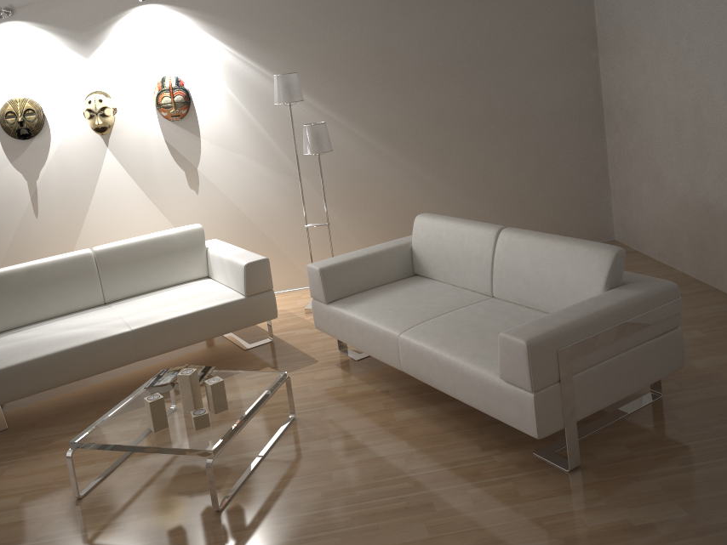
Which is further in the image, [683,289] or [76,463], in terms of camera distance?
[683,289]

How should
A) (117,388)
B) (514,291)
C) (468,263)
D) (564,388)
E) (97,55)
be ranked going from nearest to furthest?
(564,388)
(514,291)
(468,263)
(117,388)
(97,55)

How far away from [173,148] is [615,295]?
3.48 meters

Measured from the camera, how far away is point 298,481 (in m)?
3.25

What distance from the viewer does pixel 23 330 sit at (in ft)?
14.4

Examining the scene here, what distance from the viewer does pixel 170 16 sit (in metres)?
5.19

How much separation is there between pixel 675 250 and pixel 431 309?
7.38 ft

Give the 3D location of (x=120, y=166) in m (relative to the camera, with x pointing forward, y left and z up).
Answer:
(5.43, 1.80, 0.78)

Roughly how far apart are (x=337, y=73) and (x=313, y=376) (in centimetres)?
238

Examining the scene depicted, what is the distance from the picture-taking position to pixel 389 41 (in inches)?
214

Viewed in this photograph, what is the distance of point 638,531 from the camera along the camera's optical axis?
2700mm

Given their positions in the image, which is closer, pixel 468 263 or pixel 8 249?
pixel 468 263

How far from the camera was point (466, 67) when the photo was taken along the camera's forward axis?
219 inches

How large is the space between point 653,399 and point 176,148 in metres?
3.62

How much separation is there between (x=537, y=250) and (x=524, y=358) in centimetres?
89

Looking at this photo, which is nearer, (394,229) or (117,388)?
(117,388)

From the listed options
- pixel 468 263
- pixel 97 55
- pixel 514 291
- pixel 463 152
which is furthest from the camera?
pixel 463 152

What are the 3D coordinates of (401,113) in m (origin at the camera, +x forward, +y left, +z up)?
(5.59, -0.29, 1.21)

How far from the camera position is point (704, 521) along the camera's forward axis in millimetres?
2709

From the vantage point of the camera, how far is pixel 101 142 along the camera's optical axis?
5.36 meters

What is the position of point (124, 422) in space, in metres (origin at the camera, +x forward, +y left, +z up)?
(3.39, 1.05, -0.65)

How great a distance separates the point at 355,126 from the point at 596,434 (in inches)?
120

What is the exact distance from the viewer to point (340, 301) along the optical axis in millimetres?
4206
